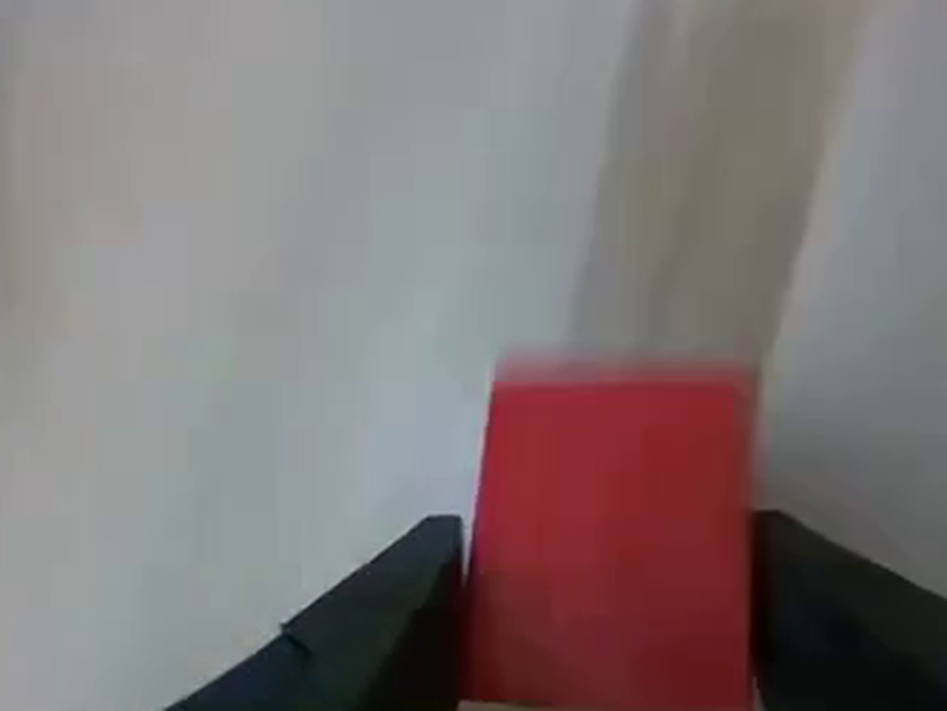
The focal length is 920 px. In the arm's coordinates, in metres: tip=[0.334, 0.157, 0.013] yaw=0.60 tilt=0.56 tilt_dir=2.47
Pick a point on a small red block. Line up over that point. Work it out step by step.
Small red block: pixel (612, 490)
Going straight down, the gripper lands at: (599, 560)
Gap right in the picture ≈ 0.002 m
Gap up in the picture ≈ 0.008 m
Picture right, in the arm's axes = (cos(yaw), sin(yaw)) = (cos(0.60), sin(0.60)) = (0.825, 0.565)
Picture up, in the arm's axes = (-sin(yaw), cos(yaw)) = (-0.565, 0.825)
Move = gap right * picture right + gap up * picture up = 0.002 * (0.825, 0.565) + 0.008 * (-0.565, 0.825) = (-0.003, 0.008) m
Target = tip + move = (0.334, 0.157) + (-0.003, 0.008) = (0.331, 0.165) m
Length of the move = sqrt((-0.003)^2 + 0.008^2) = 0.009 m
Lined up to begin with (within 0.02 m)? 0.009 < 0.02, so yes
